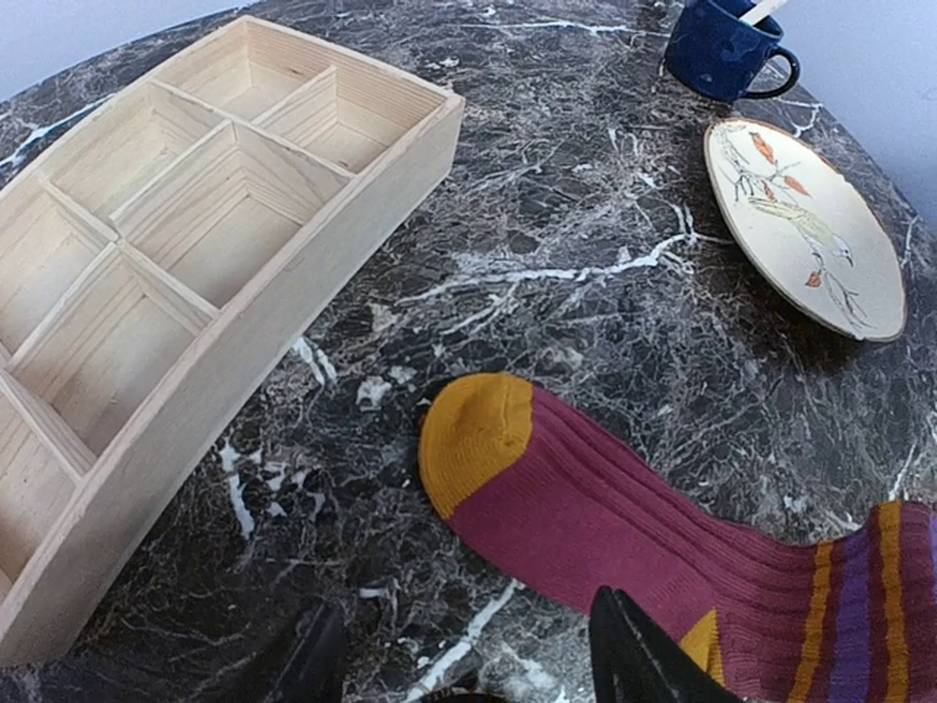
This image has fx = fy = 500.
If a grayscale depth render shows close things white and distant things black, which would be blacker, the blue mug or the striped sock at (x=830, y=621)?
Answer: the blue mug
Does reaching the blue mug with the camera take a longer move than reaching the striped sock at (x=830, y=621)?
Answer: yes
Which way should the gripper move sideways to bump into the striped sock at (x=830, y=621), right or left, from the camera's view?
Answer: right
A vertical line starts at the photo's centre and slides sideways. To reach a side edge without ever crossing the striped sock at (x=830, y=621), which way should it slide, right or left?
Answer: left
